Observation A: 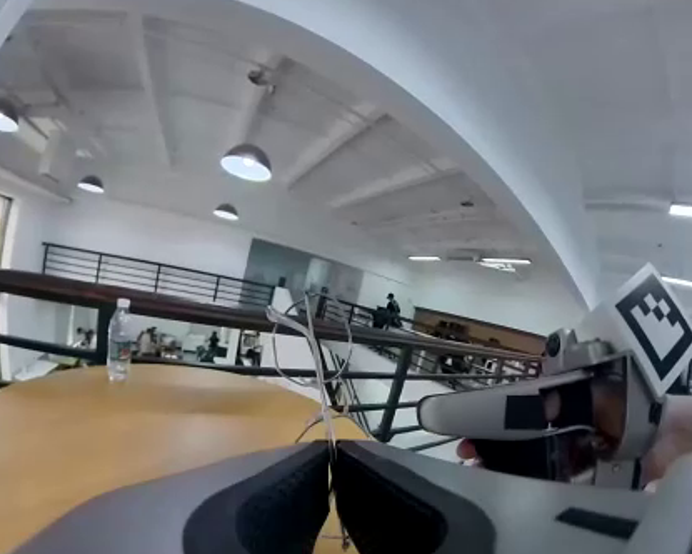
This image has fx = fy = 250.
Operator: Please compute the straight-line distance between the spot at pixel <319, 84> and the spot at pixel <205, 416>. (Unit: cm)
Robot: 343 centimeters.
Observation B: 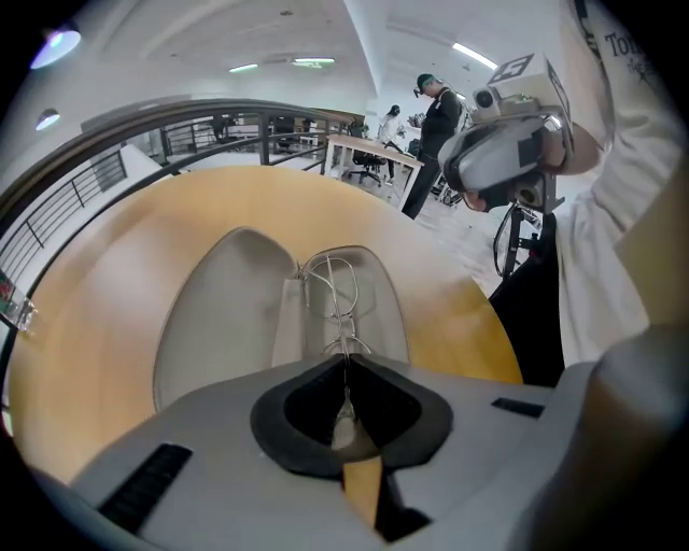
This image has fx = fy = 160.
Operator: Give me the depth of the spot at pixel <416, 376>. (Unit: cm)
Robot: 7 centimeters.
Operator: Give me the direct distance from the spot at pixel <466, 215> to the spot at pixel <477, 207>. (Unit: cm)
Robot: 347 centimeters.
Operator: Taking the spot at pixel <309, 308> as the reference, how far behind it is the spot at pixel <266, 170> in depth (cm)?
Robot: 23 centimeters.
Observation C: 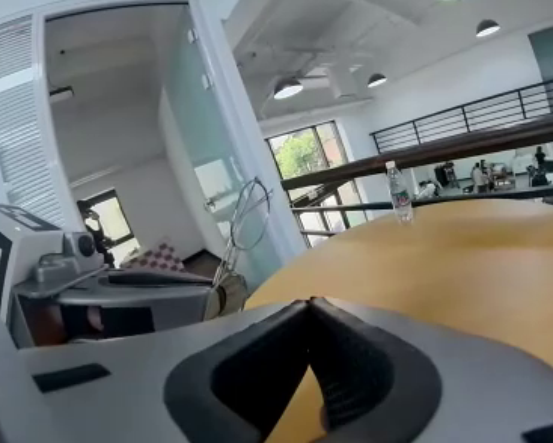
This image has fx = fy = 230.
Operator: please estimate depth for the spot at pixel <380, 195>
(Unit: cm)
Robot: 525 centimeters.
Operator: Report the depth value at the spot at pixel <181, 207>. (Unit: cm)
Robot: 415 centimeters.
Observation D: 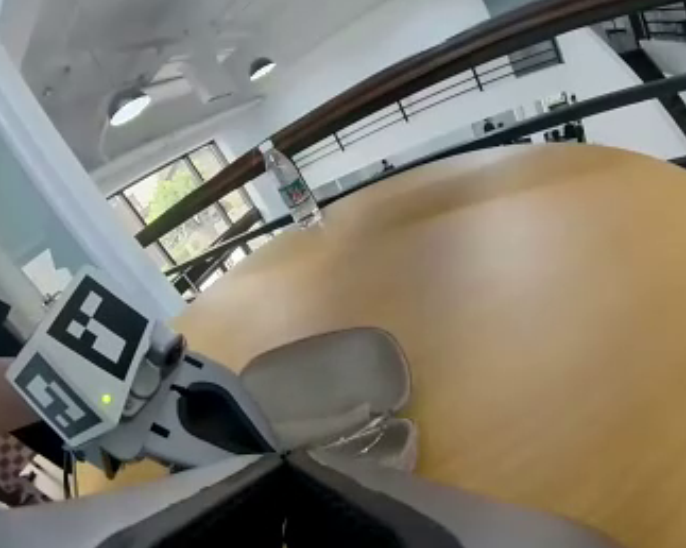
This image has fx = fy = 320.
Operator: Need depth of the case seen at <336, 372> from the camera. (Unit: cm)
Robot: 26 centimeters.
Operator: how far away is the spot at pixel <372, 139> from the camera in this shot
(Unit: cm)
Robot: 539 centimeters.
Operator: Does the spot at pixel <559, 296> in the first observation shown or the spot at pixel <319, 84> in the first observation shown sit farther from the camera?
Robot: The spot at pixel <559, 296> in the first observation shown.
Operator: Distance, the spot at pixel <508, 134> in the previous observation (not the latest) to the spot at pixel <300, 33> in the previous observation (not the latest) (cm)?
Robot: 431 centimeters.
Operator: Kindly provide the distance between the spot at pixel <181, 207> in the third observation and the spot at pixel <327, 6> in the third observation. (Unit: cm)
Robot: 442 centimeters.
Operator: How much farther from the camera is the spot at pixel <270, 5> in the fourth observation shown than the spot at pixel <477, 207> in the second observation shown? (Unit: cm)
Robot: 437 centimeters.
